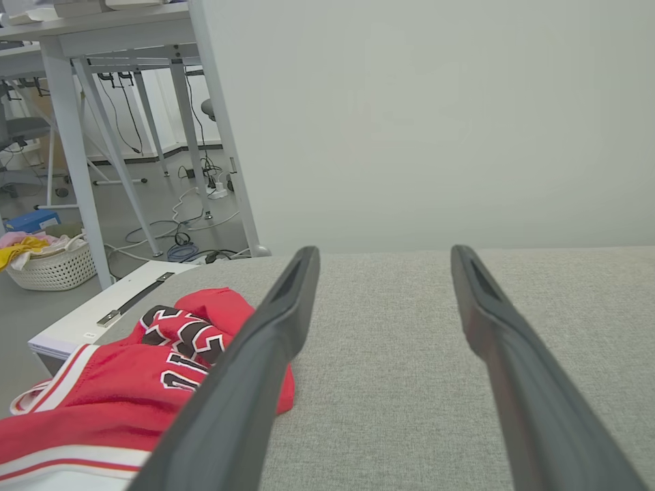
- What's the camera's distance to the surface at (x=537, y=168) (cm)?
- 58.8 cm
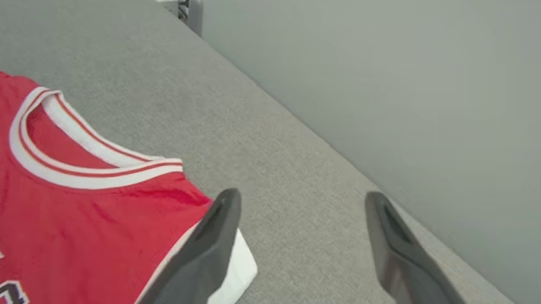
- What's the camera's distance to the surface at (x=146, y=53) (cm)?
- 41.3 cm
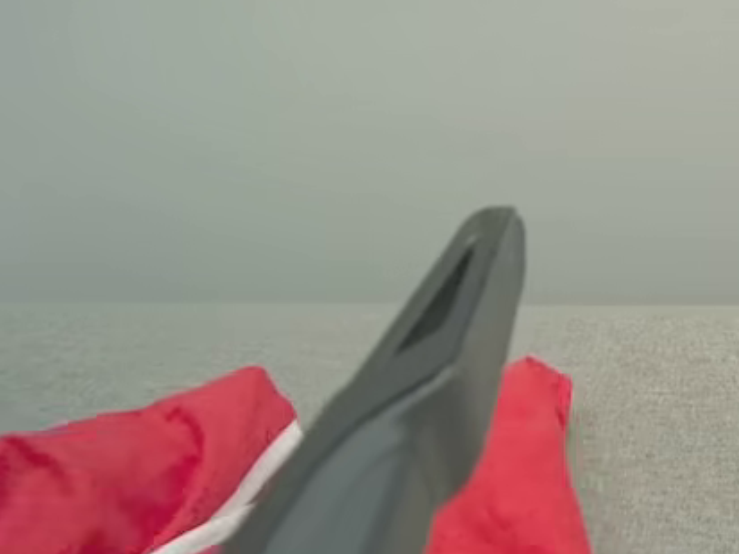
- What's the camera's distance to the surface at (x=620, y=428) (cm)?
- 34.3 cm
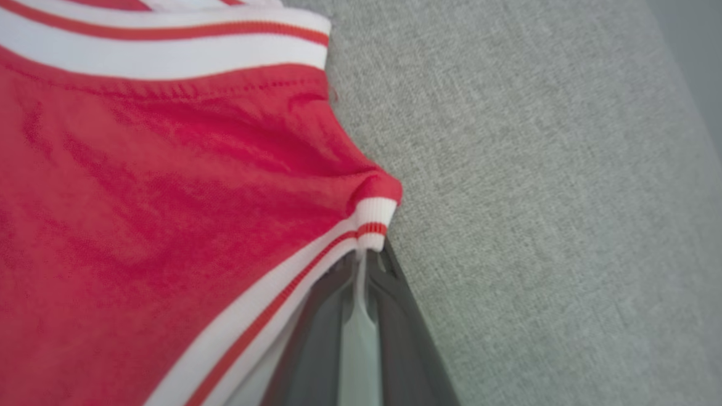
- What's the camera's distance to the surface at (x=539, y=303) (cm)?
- 10.7 cm
